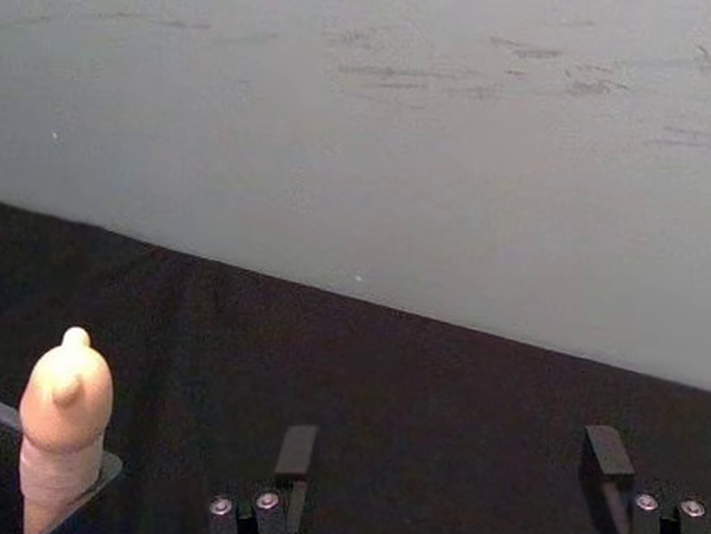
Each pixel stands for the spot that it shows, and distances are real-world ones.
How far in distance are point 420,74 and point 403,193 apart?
3.08 inches

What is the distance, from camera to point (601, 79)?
1.079 ft

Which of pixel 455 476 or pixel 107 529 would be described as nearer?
pixel 107 529

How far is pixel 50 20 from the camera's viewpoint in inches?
20.06

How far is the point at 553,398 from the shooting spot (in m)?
0.36

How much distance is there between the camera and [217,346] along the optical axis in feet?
1.38

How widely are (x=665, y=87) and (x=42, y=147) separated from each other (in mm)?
497

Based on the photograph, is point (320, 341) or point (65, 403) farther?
point (320, 341)

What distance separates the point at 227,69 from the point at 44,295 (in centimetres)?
20.4

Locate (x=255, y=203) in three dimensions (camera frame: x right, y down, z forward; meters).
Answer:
(-0.072, -0.046, 0.486)

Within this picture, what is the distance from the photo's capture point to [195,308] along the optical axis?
457 mm

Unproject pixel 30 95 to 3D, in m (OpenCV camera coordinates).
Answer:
(-0.265, -0.141, 0.557)

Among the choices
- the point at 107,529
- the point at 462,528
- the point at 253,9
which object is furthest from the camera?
the point at 253,9

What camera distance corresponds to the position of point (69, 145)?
1.838 ft

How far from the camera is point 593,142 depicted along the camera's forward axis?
0.34 metres

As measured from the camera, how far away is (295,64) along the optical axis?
0.42 m

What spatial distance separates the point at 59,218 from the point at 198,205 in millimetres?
153

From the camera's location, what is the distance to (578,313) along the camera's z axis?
15.48 inches

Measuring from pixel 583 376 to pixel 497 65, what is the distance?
18.5 centimetres

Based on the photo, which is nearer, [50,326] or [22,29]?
[50,326]

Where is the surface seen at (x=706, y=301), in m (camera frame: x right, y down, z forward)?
(0.197, 0.020, 0.351)

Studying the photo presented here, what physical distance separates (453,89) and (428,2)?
0.163 ft

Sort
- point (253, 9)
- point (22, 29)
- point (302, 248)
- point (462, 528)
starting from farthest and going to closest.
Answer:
1. point (22, 29)
2. point (302, 248)
3. point (253, 9)
4. point (462, 528)
